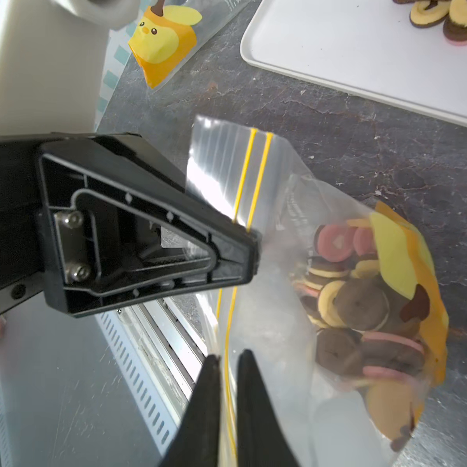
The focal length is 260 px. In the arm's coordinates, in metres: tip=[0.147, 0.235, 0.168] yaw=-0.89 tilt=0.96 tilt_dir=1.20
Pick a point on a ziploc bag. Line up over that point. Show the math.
Ziploc bag: at (178, 26)
Where the gripper would land: (336, 345)
Gap right in the picture ≈ -0.151 m
Gap up in the picture ≈ 0.385 m
Picture right, in the arm's axes = (cos(yaw), sin(yaw)) = (cos(-0.89), sin(-0.89)) = (0.629, -0.777)
Picture up, in the arm's axes = (-sin(yaw), cos(yaw)) = (0.777, 0.629)
Move = gap right × picture right + gap up × picture up = -0.151 × (0.629, -0.777) + 0.385 × (0.777, 0.629) = (0.204, 0.359) m
New position = tip + move = (0.147, 0.235) + (0.204, 0.359) = (0.351, 0.594) m
Length of the move = √(0.204² + 0.359²) = 0.413 m
Lined up before the move (within 0.02 m)? 0.413 ≥ 0.02, so no
